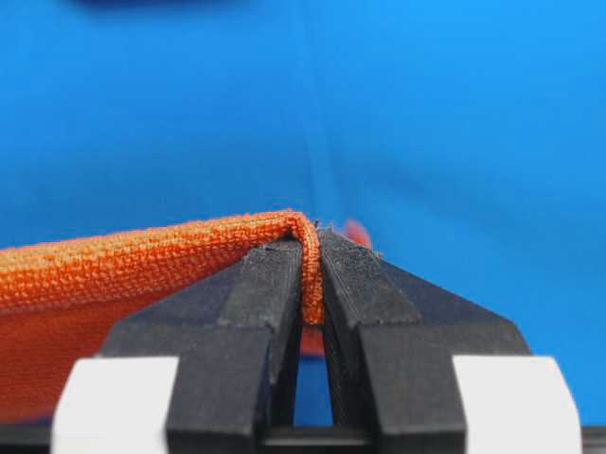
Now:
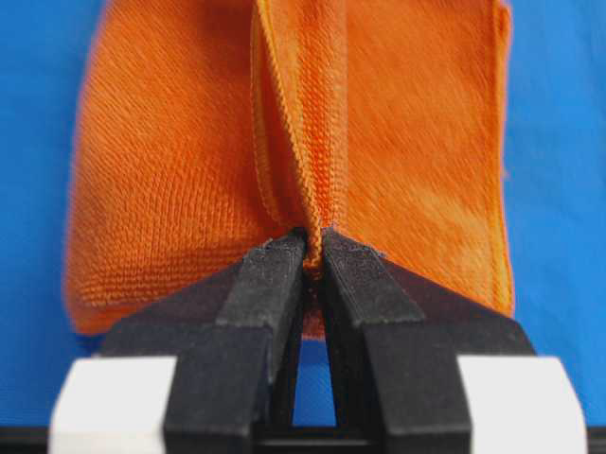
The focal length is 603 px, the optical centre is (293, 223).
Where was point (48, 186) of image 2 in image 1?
out of view
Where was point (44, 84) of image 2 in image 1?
out of view
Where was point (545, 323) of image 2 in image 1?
out of view
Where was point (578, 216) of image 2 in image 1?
out of view
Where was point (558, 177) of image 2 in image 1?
out of view
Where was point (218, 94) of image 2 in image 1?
out of view
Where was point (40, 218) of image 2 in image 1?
out of view
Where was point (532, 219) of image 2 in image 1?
out of view
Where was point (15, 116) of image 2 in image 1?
out of view
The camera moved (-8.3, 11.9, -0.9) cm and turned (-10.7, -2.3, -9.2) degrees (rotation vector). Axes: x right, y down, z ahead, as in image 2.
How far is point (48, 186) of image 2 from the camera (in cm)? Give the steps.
Match in image 1: out of view, so can't triangulate
Depth ≈ 22.9 cm
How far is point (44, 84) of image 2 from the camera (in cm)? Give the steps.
Match in image 1: out of view, so can't triangulate
Depth ≈ 24.3 cm
